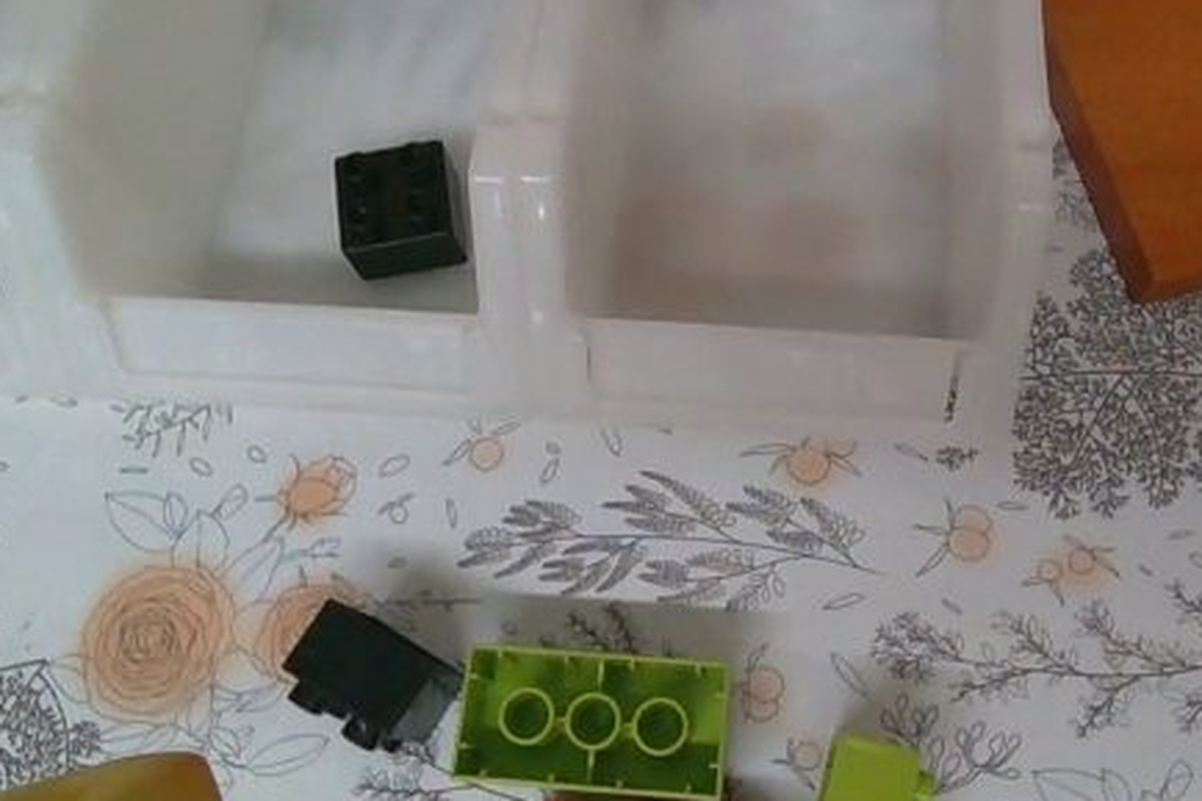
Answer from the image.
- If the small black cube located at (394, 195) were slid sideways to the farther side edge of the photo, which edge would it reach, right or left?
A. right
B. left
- A
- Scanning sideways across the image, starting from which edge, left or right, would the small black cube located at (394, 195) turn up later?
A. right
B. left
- A
